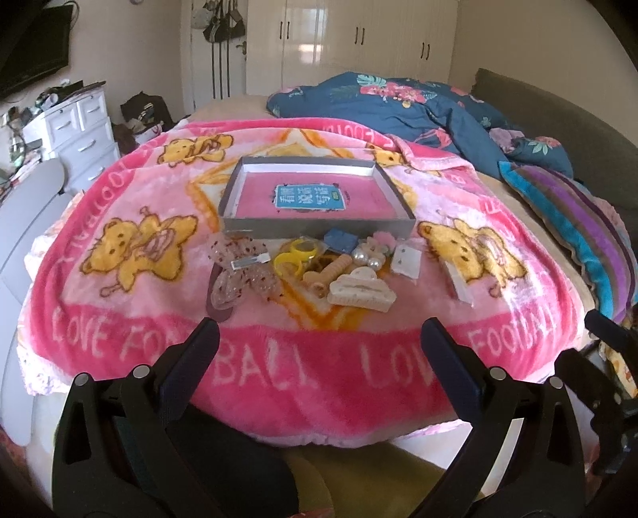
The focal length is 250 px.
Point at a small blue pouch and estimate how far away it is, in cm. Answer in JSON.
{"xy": [339, 240], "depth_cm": 33.4}
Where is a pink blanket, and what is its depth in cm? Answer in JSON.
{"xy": [120, 327], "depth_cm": 21.4}
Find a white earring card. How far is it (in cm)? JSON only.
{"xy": [407, 261], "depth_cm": 32.9}
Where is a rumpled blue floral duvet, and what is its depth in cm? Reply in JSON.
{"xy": [399, 108], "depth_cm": 64.8}
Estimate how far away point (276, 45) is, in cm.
187.3
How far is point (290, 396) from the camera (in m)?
0.203
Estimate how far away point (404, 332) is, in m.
0.259
